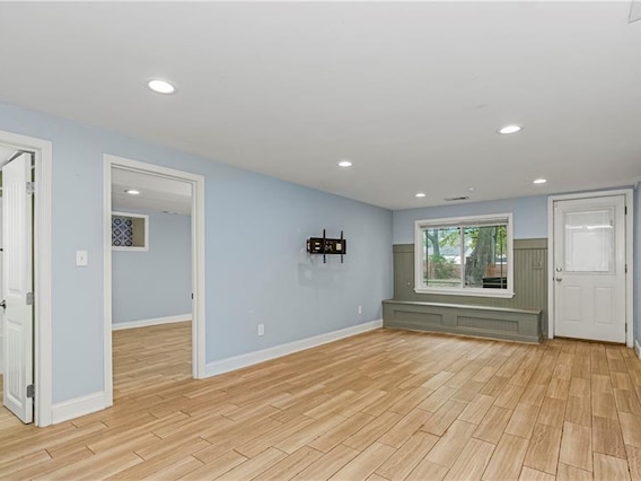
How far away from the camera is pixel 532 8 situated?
1.55 m

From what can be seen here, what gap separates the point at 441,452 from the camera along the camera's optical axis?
2.31 m

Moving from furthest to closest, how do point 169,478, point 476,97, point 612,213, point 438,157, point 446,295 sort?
1. point 446,295
2. point 612,213
3. point 438,157
4. point 476,97
5. point 169,478

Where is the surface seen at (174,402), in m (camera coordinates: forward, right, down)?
(3.12, -1.25, 1.39)

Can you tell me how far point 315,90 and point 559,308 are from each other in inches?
210

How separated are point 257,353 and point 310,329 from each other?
3.46 feet

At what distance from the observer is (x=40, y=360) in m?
2.65

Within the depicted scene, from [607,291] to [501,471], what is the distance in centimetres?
447

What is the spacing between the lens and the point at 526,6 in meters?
1.54

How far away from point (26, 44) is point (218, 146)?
169 centimetres

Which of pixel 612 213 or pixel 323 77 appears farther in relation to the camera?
pixel 612 213

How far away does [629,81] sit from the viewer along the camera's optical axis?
7.13ft

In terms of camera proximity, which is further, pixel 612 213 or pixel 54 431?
pixel 612 213

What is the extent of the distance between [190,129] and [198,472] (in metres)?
2.44

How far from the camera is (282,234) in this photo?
4743mm

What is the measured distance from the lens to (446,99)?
7.96ft

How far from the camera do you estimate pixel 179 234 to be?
759 centimetres

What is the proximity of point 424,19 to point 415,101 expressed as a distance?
2.78 feet

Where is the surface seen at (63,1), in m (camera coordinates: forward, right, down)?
(1.51, -1.06, -0.99)

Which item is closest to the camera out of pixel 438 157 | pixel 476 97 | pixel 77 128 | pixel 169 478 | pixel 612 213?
pixel 169 478

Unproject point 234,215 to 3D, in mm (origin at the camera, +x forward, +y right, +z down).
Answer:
(4100, -972, -285)

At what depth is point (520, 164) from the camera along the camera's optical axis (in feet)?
13.1

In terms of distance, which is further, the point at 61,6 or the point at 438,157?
the point at 438,157
